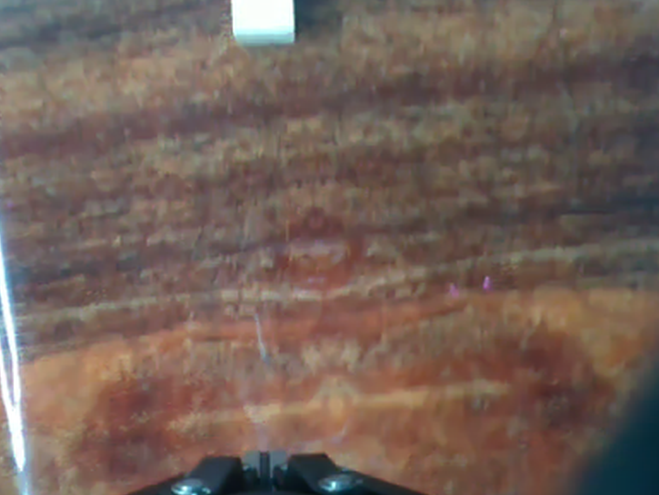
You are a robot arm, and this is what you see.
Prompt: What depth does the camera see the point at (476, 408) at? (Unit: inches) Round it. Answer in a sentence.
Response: Looking through the camera, the point at (476, 408) is about 17 inches away.

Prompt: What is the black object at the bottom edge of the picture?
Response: Your gripper

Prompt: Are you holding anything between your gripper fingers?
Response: No, nothing.

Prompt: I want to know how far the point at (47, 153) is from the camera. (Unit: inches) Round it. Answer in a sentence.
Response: The point at (47, 153) appears at a camera distance of 16 inches.

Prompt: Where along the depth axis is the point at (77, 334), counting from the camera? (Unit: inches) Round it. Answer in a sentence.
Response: From the lens, the point at (77, 334) is about 16 inches away.

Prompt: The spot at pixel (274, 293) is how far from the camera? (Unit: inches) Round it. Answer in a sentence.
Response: The image puts the spot at pixel (274, 293) at a depth of 17 inches.

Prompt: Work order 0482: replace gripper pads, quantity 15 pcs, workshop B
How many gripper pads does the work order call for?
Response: 15 pcs

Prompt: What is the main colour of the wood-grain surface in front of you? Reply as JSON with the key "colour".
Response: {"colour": "brown"}

